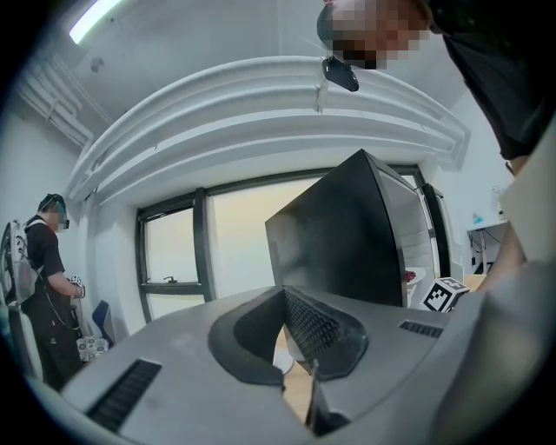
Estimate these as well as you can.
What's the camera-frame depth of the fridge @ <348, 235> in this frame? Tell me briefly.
15.7 cm.
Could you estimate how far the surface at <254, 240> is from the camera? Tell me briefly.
Around 108.3 cm.
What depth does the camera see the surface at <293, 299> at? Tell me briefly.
Around 9.3 cm.
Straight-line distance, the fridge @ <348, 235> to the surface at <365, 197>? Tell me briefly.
The distance is about 5.1 cm.
